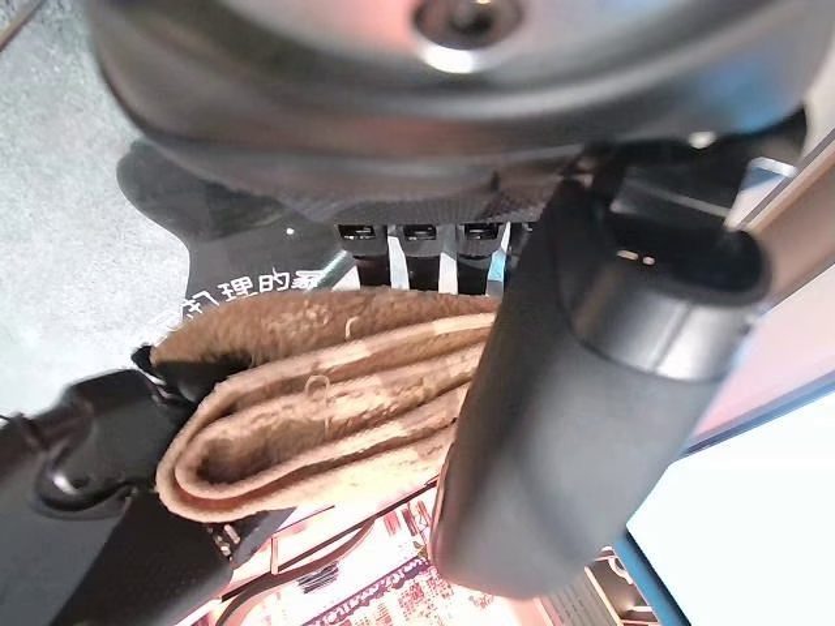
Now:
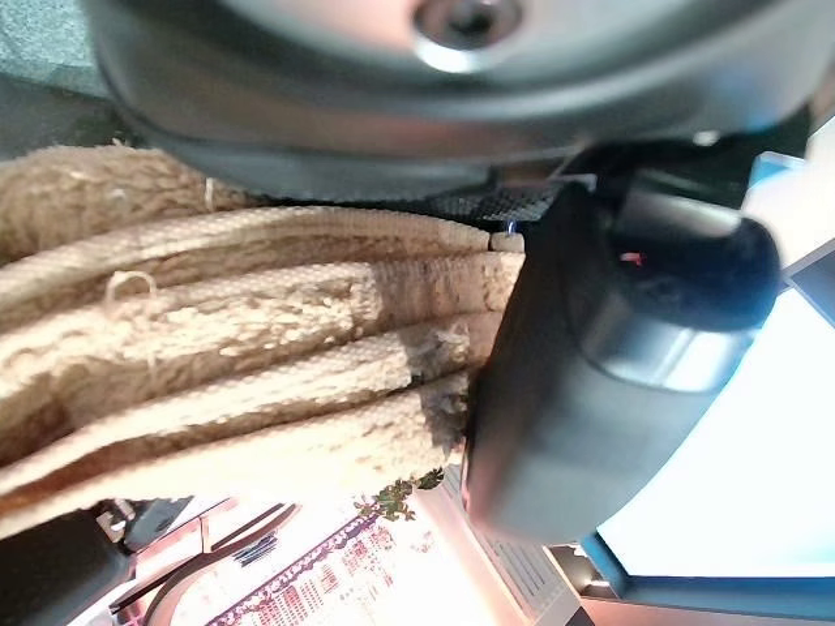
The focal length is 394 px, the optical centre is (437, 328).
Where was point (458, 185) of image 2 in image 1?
on the gripper
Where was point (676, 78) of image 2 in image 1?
on the gripper
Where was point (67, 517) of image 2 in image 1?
[213, 555]
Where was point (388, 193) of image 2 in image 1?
on the gripper
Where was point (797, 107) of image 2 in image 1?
on the gripper
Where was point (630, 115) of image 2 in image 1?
on the gripper
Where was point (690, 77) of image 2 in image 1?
on the gripper
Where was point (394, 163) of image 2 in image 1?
on the gripper
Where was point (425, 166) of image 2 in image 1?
on the gripper
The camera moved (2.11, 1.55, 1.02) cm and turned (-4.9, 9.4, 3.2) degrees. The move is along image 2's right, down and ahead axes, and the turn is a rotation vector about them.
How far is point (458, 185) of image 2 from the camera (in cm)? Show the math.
Match in image 1: it moves with the camera, so can't triangulate
Depth ≈ 7.2 cm
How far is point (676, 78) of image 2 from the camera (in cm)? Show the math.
Match in image 1: it moves with the camera, so can't triangulate
Depth ≈ 5.0 cm
